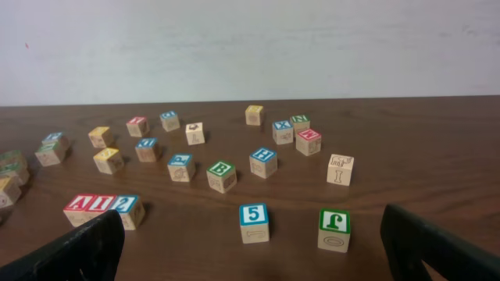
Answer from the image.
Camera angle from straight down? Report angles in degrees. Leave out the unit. 58
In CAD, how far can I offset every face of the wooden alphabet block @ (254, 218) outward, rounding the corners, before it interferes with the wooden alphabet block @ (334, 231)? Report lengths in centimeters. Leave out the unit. 5.1
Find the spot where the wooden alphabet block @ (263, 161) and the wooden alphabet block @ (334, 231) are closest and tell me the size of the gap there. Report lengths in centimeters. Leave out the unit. 11.0
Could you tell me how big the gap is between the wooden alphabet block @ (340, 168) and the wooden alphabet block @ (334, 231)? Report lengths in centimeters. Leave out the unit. 7.7
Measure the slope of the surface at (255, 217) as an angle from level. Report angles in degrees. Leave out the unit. 2
